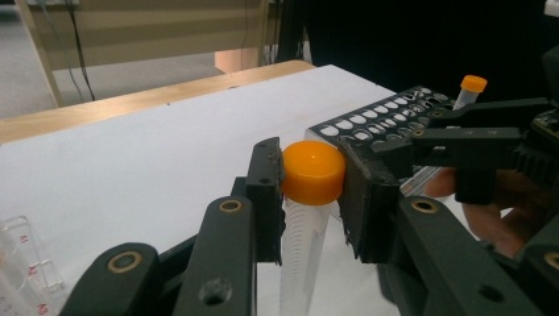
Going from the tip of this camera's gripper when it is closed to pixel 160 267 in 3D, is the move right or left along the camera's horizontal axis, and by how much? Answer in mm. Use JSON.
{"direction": "left", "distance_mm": 35}

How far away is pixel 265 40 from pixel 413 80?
1.025m

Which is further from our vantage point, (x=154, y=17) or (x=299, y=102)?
(x=154, y=17)

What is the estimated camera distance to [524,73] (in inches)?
31.49

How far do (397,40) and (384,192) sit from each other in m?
1.181

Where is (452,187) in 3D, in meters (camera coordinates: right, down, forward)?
(0.107, 0.018, 0.175)

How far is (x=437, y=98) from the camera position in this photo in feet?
1.260

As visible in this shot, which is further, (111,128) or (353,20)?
(353,20)

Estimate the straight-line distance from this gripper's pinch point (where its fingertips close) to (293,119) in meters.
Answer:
0.337

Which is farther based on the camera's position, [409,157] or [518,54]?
[518,54]

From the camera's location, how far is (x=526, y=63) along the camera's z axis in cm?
78.8

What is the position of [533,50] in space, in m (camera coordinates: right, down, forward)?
(0.686, -0.291, 0.768)

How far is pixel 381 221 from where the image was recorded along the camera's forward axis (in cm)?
7.6

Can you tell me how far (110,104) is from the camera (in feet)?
1.470

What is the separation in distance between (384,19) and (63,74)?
144.2cm

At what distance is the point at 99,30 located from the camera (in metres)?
1.269

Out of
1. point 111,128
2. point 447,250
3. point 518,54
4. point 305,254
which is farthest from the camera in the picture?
point 518,54

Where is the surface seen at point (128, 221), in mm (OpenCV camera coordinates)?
(-136, 58, 257)

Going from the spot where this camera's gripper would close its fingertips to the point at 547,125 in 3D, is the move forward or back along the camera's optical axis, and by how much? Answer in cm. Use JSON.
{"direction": "forward", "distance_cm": 2.1}

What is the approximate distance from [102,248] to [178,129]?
0.188 metres

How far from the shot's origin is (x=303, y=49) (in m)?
1.590

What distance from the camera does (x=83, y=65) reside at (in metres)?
1.281

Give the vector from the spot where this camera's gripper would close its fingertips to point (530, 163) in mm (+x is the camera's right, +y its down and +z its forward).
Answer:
(109, 1, 23)

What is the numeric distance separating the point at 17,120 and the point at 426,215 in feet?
1.670

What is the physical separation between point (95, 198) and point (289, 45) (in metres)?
1.422

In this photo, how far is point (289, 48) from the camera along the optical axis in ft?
5.030

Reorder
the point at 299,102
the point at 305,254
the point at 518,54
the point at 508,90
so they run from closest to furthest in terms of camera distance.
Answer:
1. the point at 305,254
2. the point at 299,102
3. the point at 518,54
4. the point at 508,90
